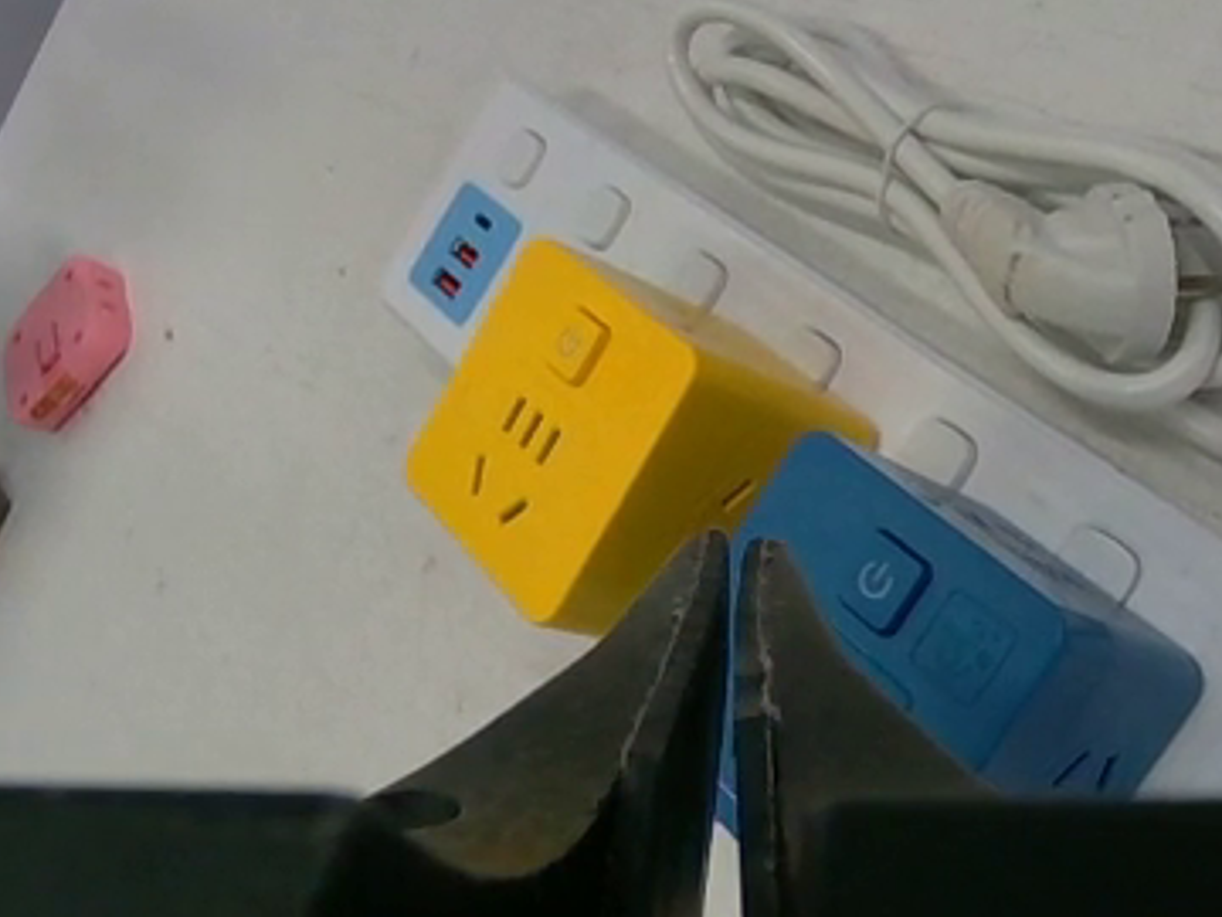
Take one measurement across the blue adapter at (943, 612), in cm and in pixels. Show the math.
True span ≈ 8.0 cm
Opposite edges: (768, 485), (1153, 764)
Apparent span = √((1153 - 768)² + (764 - 485)²) = 475 px
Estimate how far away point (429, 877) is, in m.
0.041
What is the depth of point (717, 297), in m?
0.316
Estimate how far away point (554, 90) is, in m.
0.423
